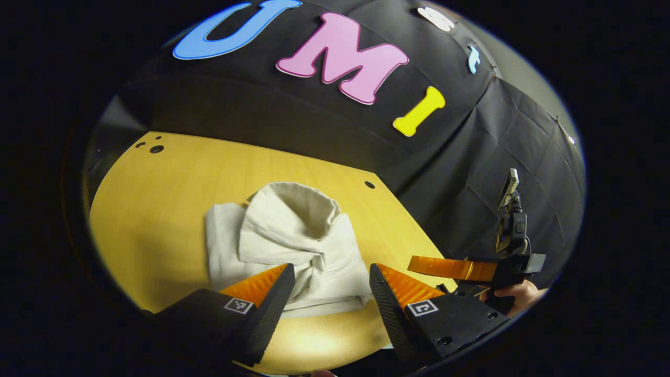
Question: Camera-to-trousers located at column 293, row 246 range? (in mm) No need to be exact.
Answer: 211

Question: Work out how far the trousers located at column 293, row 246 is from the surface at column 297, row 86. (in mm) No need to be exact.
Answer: 440

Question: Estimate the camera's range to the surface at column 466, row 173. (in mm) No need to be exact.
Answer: 741

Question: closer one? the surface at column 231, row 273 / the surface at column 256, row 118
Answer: surface at column 231, row 273

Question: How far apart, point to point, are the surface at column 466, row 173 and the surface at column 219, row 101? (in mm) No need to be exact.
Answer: 1174

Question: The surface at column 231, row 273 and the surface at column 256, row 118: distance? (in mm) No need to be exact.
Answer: 466

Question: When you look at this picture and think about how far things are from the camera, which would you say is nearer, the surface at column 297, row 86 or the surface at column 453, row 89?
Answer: surface at column 297, row 86

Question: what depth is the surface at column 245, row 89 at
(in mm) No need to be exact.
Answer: 326

